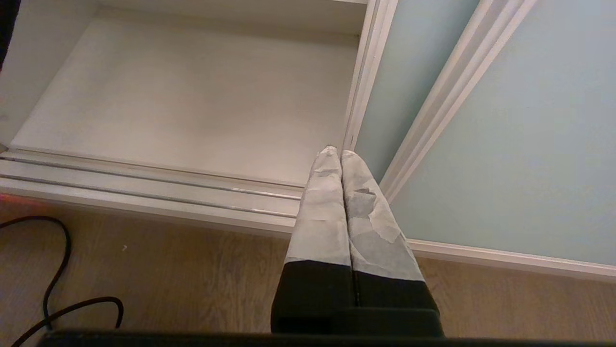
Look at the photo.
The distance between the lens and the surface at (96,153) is 72.6 centimetres.
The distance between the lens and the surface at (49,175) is 70.5 centimetres.
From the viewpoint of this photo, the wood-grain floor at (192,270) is 70.2 centimetres away.
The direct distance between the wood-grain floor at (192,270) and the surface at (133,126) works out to 38.0 centimetres.
